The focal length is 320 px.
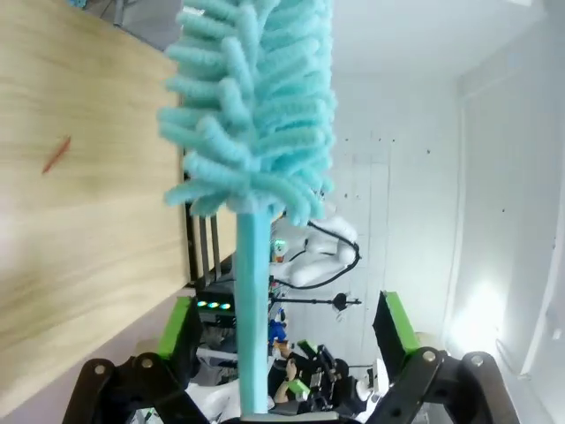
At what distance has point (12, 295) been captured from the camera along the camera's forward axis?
0.105 m

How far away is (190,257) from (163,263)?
0.042 m

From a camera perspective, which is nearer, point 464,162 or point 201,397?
point 201,397

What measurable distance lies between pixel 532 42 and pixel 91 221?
233.8 centimetres

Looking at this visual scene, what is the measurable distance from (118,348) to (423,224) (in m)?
3.182

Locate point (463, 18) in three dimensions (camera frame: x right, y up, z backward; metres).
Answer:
(1.187, 1.294, -1.568)

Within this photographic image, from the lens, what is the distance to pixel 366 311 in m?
3.512

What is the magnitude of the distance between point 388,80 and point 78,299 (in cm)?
345.4

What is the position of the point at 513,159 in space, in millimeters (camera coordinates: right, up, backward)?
(1685, 419, -1886)

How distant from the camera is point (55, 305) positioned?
0.131 meters

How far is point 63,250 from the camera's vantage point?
14.0 centimetres

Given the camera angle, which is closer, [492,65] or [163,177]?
[163,177]

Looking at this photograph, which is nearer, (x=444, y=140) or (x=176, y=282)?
(x=176, y=282)

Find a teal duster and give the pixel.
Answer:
(256, 114)

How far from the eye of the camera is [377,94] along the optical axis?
3.090m

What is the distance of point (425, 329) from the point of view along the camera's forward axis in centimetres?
334.6

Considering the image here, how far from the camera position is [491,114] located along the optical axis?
2.174 meters

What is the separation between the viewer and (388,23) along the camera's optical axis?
1.916 metres
